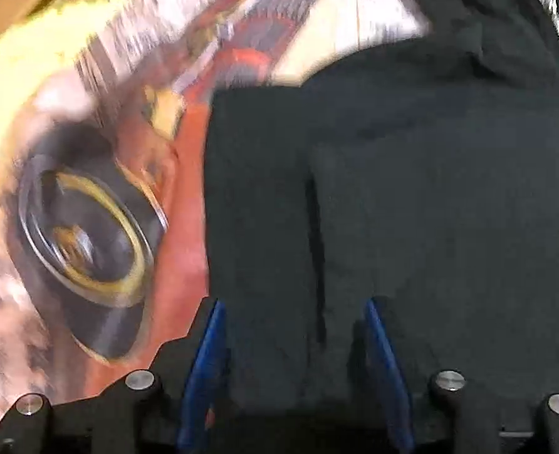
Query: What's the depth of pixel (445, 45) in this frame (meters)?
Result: About 0.212 meters.
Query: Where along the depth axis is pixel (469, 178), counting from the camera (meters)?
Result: About 0.172 meters from the camera.
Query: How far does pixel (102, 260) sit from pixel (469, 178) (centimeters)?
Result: Estimated: 20.7 centimeters.
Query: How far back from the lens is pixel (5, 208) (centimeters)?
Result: Somewhere near 18.9 centimeters.
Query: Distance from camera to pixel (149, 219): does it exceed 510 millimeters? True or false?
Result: false
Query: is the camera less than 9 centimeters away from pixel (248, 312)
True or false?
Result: false
